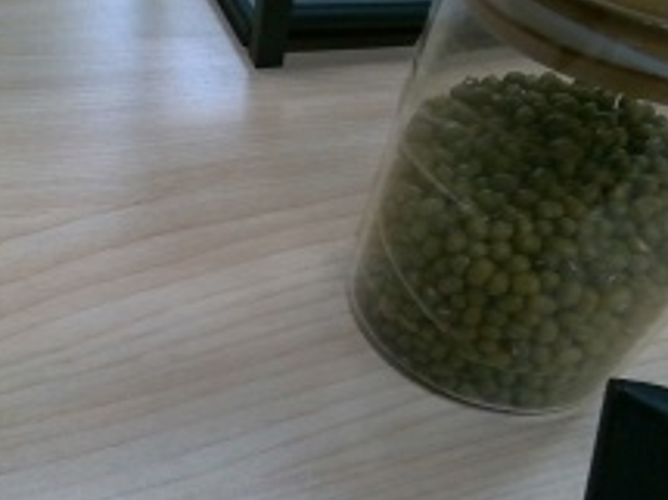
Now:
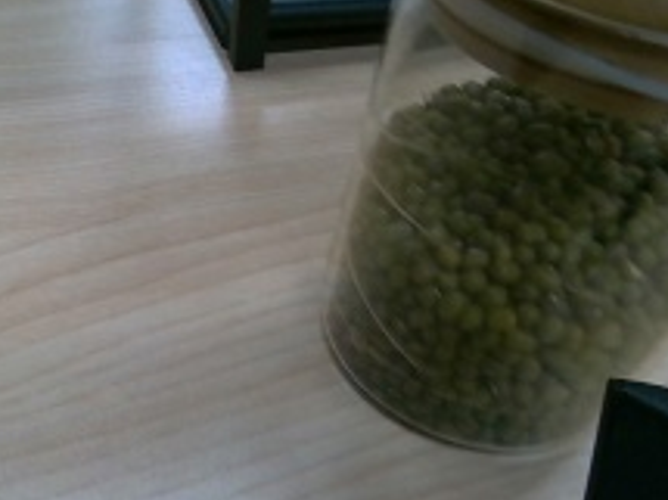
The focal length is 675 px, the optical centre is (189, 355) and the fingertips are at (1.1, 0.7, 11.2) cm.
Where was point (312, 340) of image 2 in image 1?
[340, 312]
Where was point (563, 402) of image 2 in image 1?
[576, 363]
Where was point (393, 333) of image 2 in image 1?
[423, 300]
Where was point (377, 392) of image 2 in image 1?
[403, 358]
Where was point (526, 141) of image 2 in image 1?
[544, 129]
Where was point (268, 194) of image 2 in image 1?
[294, 180]
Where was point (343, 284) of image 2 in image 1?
[374, 258]
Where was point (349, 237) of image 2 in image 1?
[382, 214]
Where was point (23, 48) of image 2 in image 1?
[51, 40]
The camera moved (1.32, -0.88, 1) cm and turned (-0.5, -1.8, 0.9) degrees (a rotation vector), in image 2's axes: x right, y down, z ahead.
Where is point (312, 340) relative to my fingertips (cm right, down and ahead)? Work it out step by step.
In image 1: (340, 312)
Lens distortion: small
With the camera's turn undone = (340, 312) rotated by (0.5, 1.8, -0.9) degrees = (362, 303)
Parallax in x = 362 - 312 = 50 px
Pixels from centre = 362 - 189 = 173 px
Depth = (focal length * move right - pixels from centre * move ahead) / parallax = (675 * 1.32 - 173 * 1) / 50 = (891 - 173) / 50 = 718 / 50 = 14.4 cm
Right of the camera = (x - centre x) * depth / focal length = (312 - 189) * 14.4 / 675 = 2.6 cm
Down from the camera = (y - centre y) * depth / focal length = (340 - 355) * 14.4 / 675 = -0.3 cm
From the fingertips = (right, down, depth) - fingertips = (2.6, -0.3, 14.4) - (1.1, 0.7, 11.2) = (1.5, -1.0, 3.2) cm
Would closing now pinch that exact spot? no
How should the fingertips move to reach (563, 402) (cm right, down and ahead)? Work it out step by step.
In image 1: (576, 363)
Lens distortion: small
With the camera's turn undone = (576, 363) rotated by (0.5, 1.8, -0.9) degrees = (605, 351)
Parallax in y = 351 - 402 = -51 px
Pixels from centre = 351 - 355 = -4 px
Depth = (focal length * move down - pixels from centre * move ahead) / parallax = (675 * (-0.88) - (-4) * 1) / (-51) = (-594 - (-4)) / (-51) = -590 / (-51) = 11.6 cm
Right of the camera = (x - centre x) * depth / focal length = (563 - 189) * 11.6 / 675 = 6.4 cm
Down from the camera = (y - centre y) * depth / focal length = (402 - 355) * 11.6 / 675 = 0.8 cm
From the fingertips = (right, down, depth) - fingertips = (6.4, 0.8, 11.6) - (1.1, 0.7, 11.2) = (5.3, 0.1, 0.4) cm
Would closing now pinch that exact spot? no
